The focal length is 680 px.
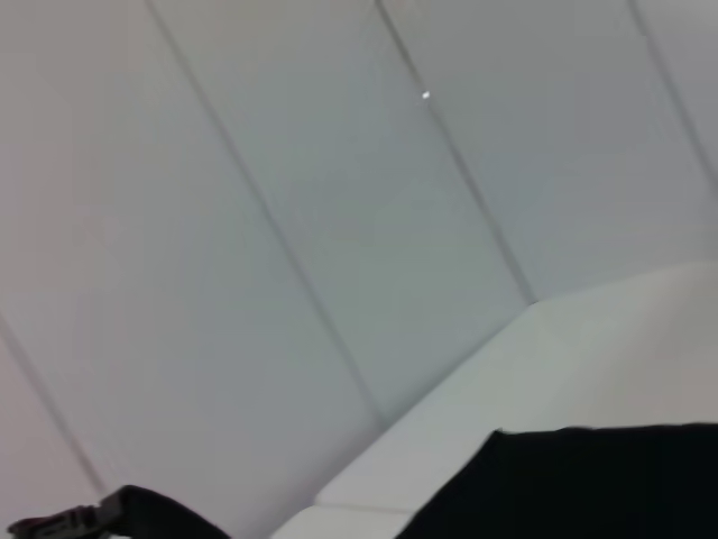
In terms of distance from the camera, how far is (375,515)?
31.41 inches

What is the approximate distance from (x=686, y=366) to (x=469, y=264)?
0.52 m

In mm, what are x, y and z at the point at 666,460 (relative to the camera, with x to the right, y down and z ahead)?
(256, 160, 583)

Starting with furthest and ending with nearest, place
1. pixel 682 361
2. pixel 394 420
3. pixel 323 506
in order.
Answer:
pixel 394 420 > pixel 323 506 > pixel 682 361

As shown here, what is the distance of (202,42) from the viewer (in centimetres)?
102.4

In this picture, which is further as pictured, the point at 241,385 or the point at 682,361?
the point at 241,385

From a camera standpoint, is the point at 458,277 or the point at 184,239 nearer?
the point at 184,239

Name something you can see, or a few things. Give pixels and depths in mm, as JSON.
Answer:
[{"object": "shirt", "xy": [583, 484], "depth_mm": 617}]

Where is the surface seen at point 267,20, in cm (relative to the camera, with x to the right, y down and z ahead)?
(-15.5, -39.7, 108.2)

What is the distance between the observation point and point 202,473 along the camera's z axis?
0.94m

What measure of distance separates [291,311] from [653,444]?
1.862 feet

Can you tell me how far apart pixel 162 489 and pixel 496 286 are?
25.79 inches

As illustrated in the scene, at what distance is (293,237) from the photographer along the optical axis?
1053mm

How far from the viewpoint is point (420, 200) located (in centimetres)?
117.8

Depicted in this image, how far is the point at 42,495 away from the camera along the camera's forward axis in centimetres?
84.0

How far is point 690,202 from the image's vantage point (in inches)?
39.13

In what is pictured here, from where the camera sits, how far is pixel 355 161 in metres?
1.12

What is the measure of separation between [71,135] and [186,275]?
0.24 metres
